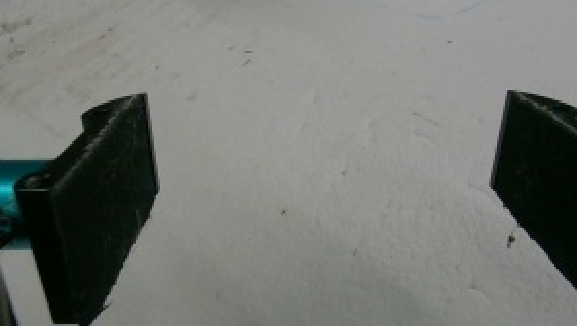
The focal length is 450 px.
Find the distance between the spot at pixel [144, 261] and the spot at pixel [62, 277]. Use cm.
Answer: 8
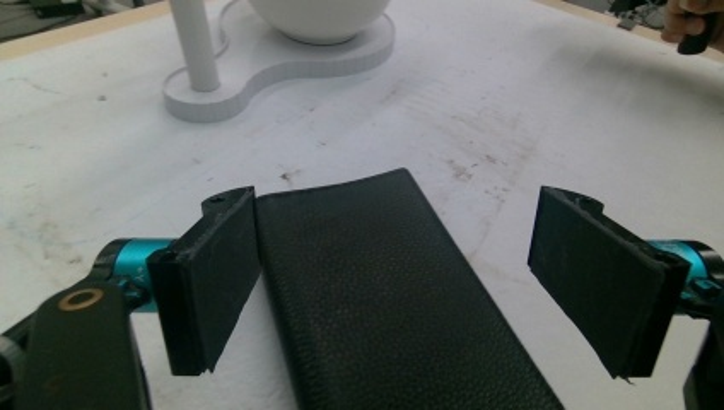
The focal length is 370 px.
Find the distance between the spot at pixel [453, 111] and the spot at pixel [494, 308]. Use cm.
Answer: 19
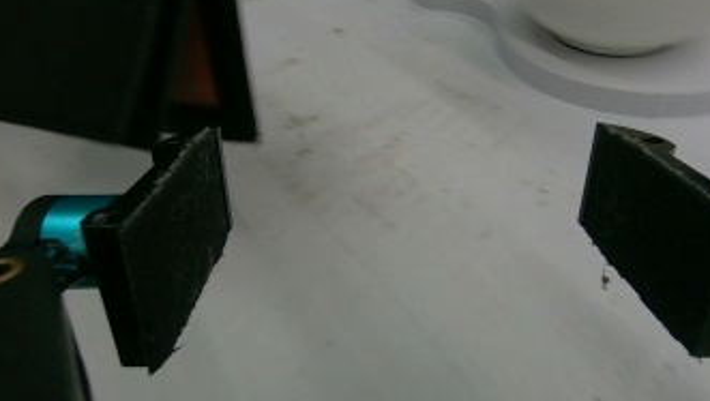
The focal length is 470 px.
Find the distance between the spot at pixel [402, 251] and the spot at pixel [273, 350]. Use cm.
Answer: 7
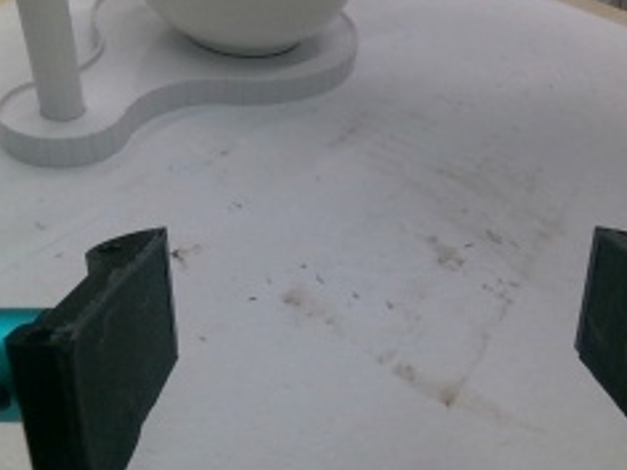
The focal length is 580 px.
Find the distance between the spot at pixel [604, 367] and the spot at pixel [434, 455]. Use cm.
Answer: 10
